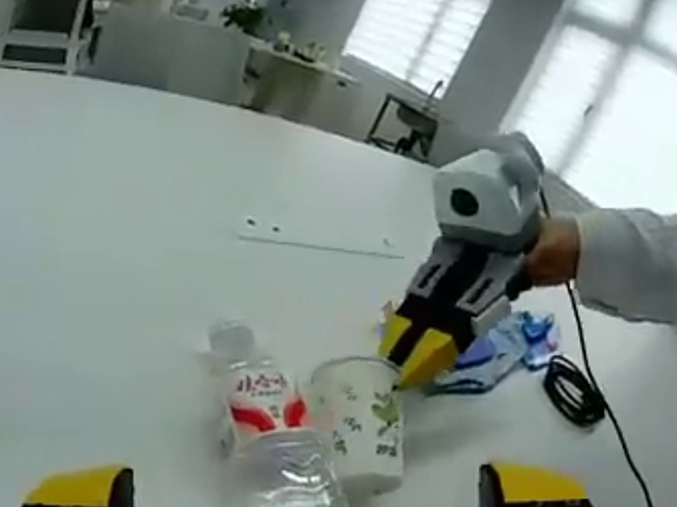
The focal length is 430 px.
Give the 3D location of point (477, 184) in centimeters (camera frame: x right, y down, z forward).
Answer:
(10.0, -5.0, 29.1)

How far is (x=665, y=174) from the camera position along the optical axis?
1.904 meters

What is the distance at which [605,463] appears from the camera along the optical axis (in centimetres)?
42.3

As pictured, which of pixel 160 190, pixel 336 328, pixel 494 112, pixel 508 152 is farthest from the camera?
pixel 494 112

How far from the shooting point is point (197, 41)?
1039 mm

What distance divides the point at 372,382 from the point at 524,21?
3.360 meters

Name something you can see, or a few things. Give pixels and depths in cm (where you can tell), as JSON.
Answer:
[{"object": "white table", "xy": [33, 269], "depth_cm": 29.6}, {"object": "white paper cup", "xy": [360, 421], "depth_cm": 25.3}, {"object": "clear plastic bottle", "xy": [265, 455]}, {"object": "flat white strip", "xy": [316, 235], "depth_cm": 57.9}, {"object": "black cable", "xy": [574, 394]}]

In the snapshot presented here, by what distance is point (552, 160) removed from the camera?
2.538 metres

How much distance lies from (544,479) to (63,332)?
31.1 centimetres

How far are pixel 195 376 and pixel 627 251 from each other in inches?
14.63

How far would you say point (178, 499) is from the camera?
0.208 meters

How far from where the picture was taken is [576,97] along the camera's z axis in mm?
2388

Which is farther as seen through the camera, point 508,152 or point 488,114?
point 488,114

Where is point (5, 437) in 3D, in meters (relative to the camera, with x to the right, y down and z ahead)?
(-0.196, 0.106, 0.177)

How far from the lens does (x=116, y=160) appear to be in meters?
0.517

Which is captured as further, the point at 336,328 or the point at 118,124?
the point at 118,124

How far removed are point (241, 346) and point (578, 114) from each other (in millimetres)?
2848

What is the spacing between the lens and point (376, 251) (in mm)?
624
